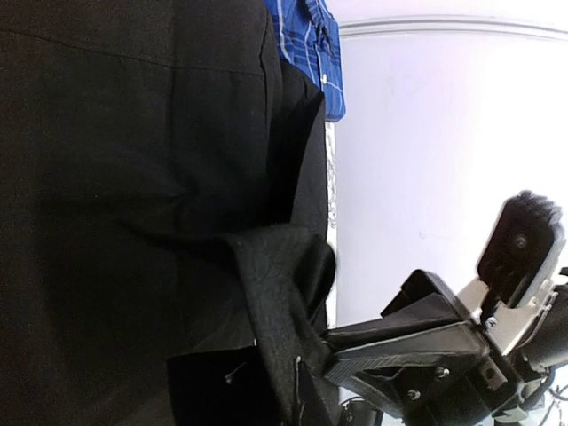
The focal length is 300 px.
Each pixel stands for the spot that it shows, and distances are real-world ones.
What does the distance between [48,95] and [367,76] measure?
0.607 metres

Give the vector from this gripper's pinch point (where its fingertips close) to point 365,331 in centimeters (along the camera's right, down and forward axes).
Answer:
(3.3, -0.2, 3.3)

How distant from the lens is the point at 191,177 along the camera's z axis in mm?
184

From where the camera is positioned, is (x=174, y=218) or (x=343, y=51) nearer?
(x=174, y=218)

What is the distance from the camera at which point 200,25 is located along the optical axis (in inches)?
6.61

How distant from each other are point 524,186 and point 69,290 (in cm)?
69.2

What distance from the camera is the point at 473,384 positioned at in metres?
0.126

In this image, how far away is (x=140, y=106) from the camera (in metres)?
0.146

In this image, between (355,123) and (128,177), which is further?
(355,123)

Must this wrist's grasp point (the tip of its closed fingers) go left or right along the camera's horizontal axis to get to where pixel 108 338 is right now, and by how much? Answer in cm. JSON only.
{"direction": "left", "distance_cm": 9.6}

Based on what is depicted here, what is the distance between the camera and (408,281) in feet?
0.602

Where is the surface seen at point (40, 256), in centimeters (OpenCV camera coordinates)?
(-10.7, 1.6, 9.8)

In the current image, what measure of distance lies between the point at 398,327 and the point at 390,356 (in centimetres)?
1.8

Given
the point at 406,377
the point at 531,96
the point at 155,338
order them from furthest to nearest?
the point at 531,96, the point at 155,338, the point at 406,377

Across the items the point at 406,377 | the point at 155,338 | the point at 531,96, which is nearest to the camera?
the point at 406,377

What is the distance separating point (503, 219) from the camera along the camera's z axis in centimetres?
12.6

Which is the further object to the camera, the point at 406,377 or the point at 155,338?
the point at 155,338

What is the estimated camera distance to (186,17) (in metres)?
0.161

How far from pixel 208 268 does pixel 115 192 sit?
92 mm

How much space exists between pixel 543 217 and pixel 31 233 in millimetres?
224

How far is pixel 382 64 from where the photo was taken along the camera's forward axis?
0.558m

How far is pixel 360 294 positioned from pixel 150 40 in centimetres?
62.7

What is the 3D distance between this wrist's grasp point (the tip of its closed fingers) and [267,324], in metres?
0.025

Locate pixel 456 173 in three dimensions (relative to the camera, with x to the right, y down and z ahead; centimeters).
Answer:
(33.6, -9.2, 53.5)

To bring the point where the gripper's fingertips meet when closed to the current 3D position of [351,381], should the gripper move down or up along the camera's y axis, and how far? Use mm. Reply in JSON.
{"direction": "down", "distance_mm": 20}

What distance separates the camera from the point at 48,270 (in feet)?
0.332

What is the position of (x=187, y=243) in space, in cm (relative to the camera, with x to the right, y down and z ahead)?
(-6.5, 1.6, 18.3)
